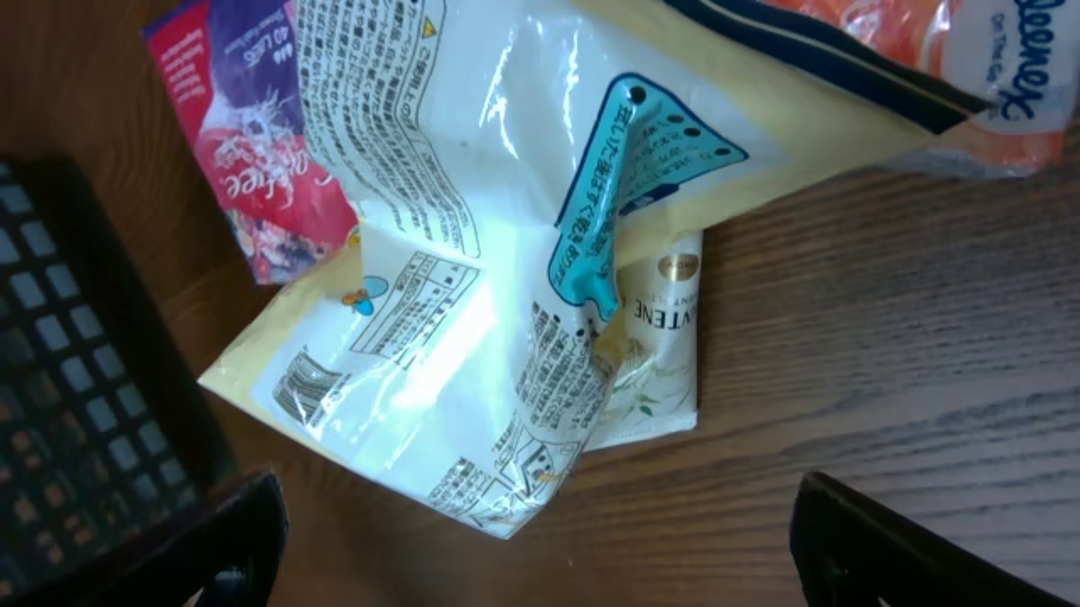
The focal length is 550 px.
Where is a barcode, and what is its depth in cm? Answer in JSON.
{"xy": [306, 385], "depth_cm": 17.0}
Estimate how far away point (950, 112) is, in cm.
8.7
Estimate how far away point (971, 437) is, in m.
0.167
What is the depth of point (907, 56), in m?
0.116
